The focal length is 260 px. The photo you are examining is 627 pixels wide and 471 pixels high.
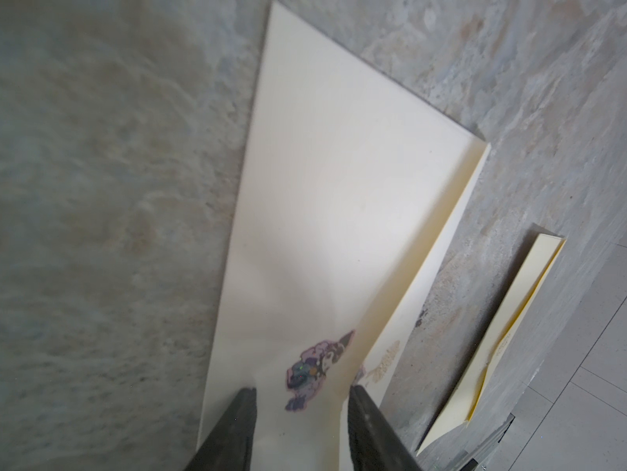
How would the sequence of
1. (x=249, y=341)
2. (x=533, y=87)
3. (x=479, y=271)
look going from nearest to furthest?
(x=249, y=341)
(x=533, y=87)
(x=479, y=271)

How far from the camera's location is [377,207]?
9.7cm

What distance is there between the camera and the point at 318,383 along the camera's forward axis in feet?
0.368

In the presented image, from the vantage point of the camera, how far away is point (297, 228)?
3.14 inches

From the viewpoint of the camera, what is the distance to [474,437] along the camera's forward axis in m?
0.436

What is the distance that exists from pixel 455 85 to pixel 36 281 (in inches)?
5.14

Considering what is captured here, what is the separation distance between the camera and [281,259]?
80mm

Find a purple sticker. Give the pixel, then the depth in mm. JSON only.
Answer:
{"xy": [316, 369], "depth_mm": 108}

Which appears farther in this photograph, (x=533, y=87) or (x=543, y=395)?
(x=543, y=395)

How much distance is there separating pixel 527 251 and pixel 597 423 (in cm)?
61.5

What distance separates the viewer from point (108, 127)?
0.049 m

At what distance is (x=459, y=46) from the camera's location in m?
0.093

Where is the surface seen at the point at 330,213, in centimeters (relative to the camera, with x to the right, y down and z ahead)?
(0.5, -0.6, 8.5)

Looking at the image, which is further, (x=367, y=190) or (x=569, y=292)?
(x=569, y=292)

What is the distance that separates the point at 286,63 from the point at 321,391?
116 millimetres

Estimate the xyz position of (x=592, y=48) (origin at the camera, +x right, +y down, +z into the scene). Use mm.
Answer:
(145, -91, 150)

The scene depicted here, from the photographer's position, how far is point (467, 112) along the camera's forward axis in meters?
0.109
